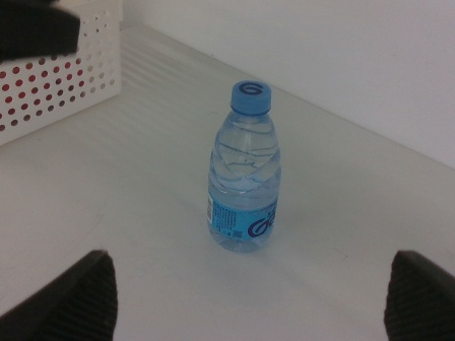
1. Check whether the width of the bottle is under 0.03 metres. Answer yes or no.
no
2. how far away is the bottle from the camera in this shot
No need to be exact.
~0.37 metres
